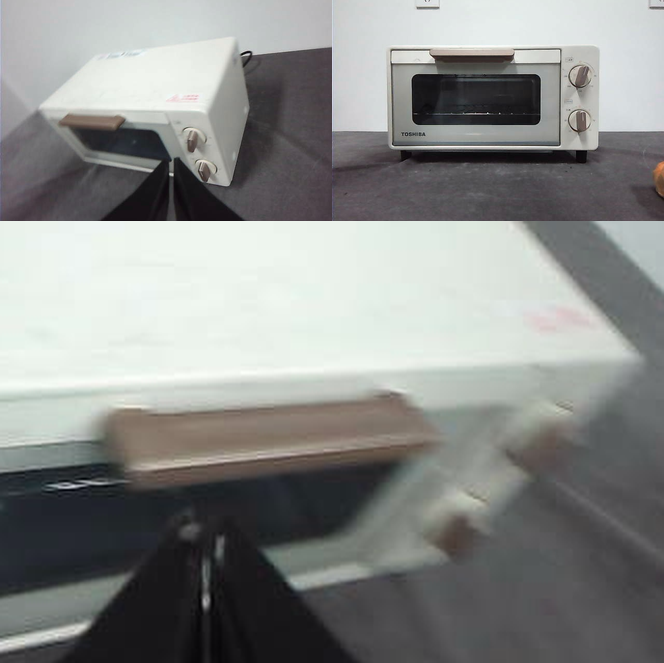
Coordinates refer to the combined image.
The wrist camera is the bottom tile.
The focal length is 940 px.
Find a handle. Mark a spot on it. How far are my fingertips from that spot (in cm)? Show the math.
Where the fingertips would meet: at (214, 543), depth ≈ 12.3 cm
Handle: at (273, 437), depth ≈ 32.7 cm
Forward = object depth - fingertip depth = 32.7 - 12.3 = 20.4 cm
Right of the fingertips ≈ 2.2 cm
Down from the fingertips ≈ 1.2 cm
Straight-line distance = √(forward² + right² + down²) = √(20.4² + 2.2² + 1.2²) = 20.6 cm
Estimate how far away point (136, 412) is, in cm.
31.0
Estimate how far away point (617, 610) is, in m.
0.639
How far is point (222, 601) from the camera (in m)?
0.097
